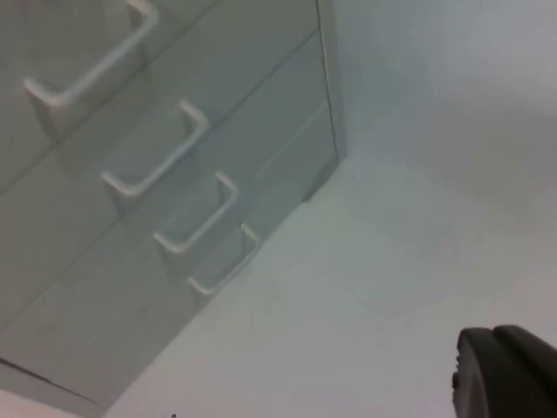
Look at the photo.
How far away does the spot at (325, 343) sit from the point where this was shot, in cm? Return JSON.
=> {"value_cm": 46.6}
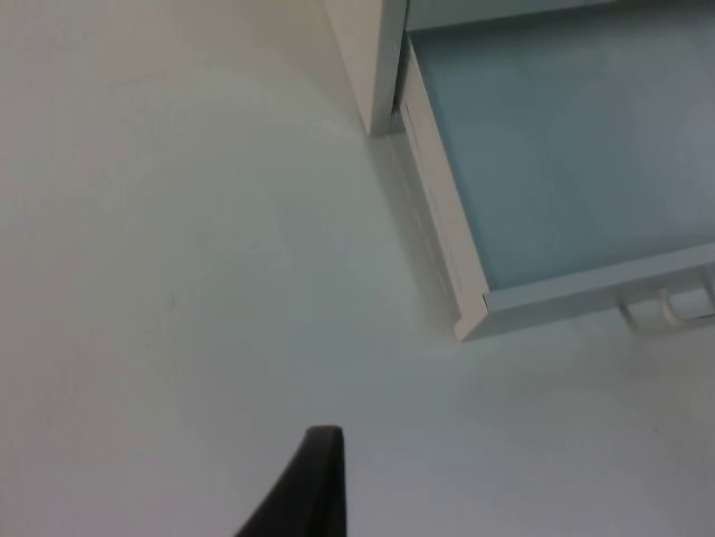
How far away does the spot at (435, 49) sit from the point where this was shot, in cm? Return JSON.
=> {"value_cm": 45.2}
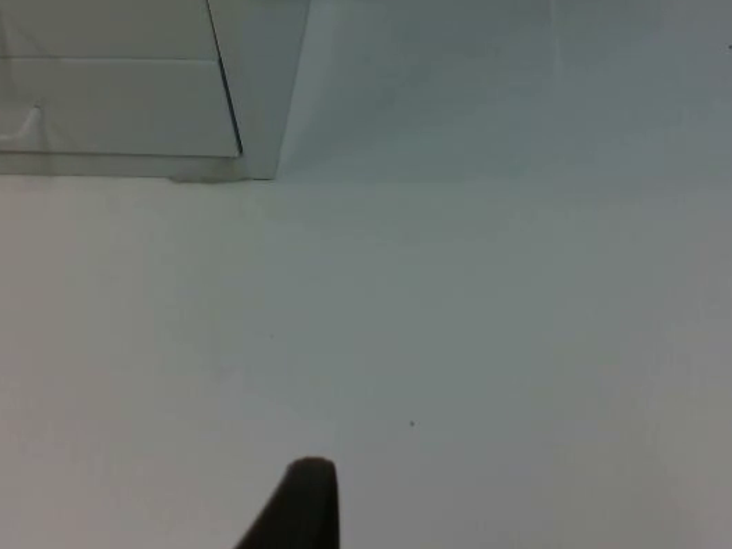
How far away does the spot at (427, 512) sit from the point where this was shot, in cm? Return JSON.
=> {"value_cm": 41.6}
